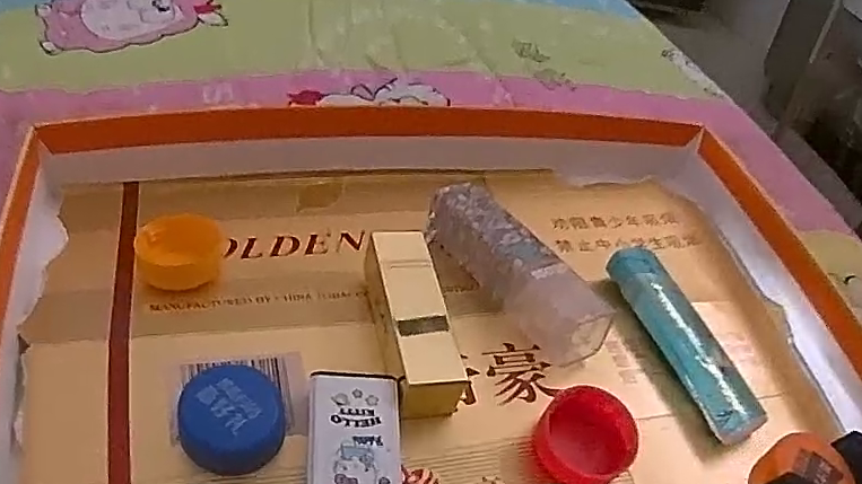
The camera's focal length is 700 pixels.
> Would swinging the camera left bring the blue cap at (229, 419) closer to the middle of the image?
Yes.
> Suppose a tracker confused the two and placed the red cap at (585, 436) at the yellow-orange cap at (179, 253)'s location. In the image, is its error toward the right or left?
Left.
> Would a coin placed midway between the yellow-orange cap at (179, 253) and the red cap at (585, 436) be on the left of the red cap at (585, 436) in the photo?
Yes.
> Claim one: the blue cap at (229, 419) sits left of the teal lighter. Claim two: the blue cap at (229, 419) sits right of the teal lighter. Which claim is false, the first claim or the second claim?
The second claim.
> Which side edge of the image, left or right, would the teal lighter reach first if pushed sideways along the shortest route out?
Right.
